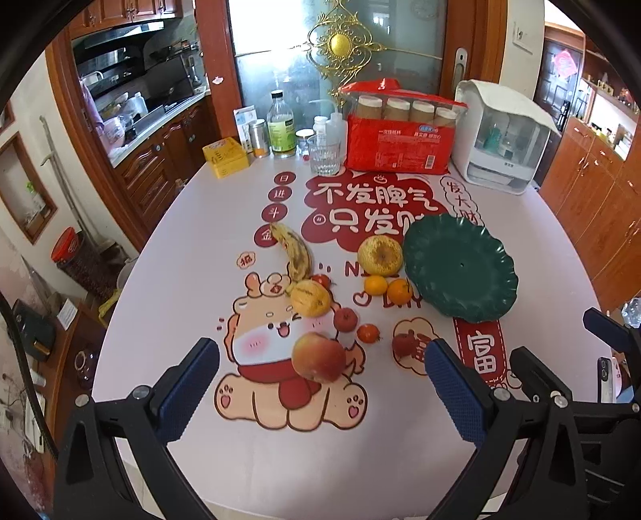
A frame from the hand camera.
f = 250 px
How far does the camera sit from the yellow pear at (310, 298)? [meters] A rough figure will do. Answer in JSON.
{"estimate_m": 0.32}

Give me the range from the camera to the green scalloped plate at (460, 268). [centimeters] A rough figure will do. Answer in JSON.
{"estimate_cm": 39}

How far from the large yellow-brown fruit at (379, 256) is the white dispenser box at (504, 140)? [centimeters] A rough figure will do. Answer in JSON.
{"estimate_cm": 52}

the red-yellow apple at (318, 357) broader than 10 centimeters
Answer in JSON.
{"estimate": false}

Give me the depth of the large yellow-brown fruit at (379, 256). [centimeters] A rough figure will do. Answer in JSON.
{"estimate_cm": 36}

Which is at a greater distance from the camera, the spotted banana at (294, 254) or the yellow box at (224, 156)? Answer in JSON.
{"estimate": "yellow box"}

